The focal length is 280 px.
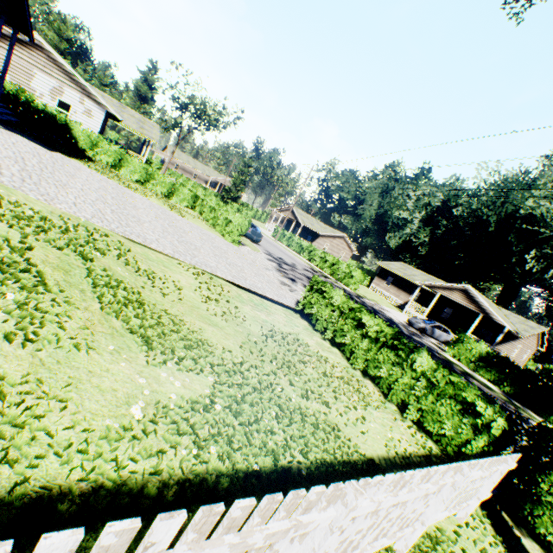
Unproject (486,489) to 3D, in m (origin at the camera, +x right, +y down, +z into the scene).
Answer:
(3.71, 3.76, 4.88)

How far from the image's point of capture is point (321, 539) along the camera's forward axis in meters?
1.90

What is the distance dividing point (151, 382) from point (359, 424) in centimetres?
485

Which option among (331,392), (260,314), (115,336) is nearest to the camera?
(115,336)

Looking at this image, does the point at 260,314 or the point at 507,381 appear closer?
the point at 260,314

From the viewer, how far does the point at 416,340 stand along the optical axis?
70.1ft

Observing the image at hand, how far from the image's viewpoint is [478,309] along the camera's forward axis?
99.6 feet

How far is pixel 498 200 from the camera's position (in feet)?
135

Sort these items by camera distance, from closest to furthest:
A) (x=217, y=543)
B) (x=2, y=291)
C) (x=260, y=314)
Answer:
1. (x=217, y=543)
2. (x=2, y=291)
3. (x=260, y=314)

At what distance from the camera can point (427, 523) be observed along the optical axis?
3.42 metres

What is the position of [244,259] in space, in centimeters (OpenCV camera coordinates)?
(-196, -105, 1720)

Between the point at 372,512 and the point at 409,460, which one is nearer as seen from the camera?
the point at 372,512

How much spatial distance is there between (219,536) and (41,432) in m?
1.98

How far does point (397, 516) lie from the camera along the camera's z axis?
9.51 ft

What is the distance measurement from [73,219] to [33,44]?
934 inches

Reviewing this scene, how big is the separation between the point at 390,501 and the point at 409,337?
21.2 m

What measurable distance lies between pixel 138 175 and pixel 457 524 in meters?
27.8

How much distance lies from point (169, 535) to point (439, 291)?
38628 millimetres

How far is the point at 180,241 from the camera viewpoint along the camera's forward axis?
1157 cm

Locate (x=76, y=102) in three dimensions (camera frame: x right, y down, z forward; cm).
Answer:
(-1616, -1407, 2234)

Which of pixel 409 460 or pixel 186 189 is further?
pixel 186 189

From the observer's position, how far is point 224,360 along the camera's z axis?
5.08 meters

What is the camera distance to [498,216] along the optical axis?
4259 cm
